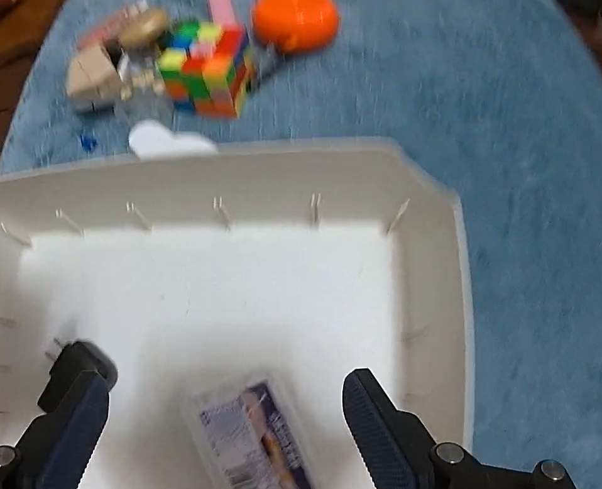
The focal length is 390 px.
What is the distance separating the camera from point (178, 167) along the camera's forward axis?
19.5cm

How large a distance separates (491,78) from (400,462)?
0.343 metres

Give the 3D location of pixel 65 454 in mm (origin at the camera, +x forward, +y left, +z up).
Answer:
(68, 53, -49)

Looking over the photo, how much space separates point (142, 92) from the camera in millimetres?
276

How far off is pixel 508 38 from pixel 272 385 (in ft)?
1.312

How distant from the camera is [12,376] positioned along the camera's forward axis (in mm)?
223

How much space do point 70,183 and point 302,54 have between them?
0.734 feet

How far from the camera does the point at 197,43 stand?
0.257 metres

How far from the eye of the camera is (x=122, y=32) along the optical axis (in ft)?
0.945

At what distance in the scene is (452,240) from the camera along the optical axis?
0.172m

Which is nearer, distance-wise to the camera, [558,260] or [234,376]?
[234,376]

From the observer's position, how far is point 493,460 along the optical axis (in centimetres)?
20.4

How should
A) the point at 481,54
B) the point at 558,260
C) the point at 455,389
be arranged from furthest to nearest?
the point at 481,54 > the point at 558,260 > the point at 455,389

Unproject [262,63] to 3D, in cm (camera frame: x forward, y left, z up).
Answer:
(31.2, 2.7, 15.8)

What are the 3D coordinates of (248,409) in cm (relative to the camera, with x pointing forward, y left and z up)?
(19.0, 2.5, -8.7)

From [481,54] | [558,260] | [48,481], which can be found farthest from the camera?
[481,54]

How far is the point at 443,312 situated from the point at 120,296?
0.674 feet

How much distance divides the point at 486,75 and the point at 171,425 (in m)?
0.383

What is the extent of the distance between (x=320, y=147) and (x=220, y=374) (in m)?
0.147

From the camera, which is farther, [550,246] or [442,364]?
[550,246]

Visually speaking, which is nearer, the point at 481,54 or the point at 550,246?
the point at 550,246

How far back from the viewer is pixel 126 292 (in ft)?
0.806

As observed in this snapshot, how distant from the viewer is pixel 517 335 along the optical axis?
0.232m
